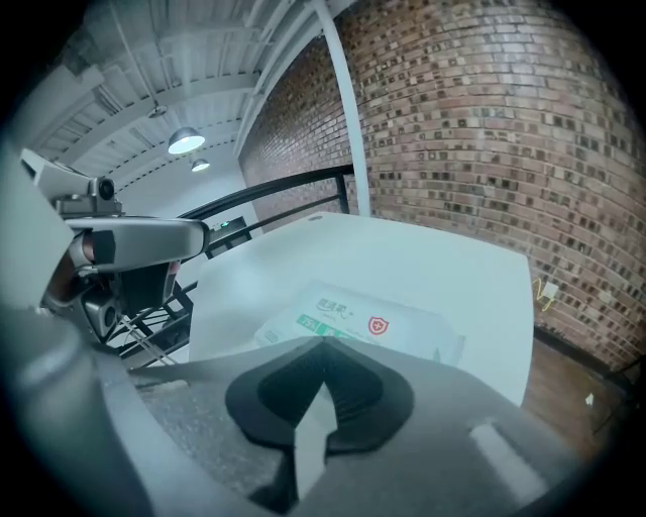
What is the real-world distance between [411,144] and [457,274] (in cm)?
96.3

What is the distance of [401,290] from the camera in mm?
231

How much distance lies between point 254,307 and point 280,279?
0.083 meters

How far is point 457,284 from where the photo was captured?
0.212 meters

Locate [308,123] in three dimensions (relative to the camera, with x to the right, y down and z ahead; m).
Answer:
(-0.188, -1.444, 1.307)

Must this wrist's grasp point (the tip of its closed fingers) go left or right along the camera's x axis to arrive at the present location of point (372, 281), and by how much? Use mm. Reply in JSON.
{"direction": "right", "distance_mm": 90}

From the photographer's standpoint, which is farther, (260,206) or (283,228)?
(260,206)

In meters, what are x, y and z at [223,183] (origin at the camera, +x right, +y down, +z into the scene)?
(-3.345, -2.490, 4.151)

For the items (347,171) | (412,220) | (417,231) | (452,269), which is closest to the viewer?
(452,269)

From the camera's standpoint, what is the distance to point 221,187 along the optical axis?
4155 millimetres

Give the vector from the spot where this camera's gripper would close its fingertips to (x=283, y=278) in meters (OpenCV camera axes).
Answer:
(-0.085, -0.012, 0.215)

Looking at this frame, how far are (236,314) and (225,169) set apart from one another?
18.838ft

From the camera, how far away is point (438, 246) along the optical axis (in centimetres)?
31.0

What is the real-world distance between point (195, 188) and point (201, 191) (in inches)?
8.45

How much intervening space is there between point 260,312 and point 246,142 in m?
4.426

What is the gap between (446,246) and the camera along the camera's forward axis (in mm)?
302

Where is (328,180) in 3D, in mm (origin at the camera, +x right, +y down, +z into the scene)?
(27, -850, 1532)

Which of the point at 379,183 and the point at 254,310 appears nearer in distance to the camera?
the point at 254,310

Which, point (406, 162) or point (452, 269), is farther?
point (406, 162)

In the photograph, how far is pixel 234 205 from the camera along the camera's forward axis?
766mm

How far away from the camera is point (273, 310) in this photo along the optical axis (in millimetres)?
243

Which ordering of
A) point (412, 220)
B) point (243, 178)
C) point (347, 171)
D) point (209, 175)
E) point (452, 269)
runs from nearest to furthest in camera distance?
1. point (452, 269)
2. point (412, 220)
3. point (347, 171)
4. point (209, 175)
5. point (243, 178)

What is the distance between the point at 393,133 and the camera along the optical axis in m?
0.803

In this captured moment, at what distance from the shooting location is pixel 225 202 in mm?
727

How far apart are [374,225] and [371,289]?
286 mm

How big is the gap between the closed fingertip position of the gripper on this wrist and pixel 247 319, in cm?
18.4

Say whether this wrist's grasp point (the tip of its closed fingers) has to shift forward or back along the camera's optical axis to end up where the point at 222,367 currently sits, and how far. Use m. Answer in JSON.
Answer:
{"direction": "back", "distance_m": 0.050}
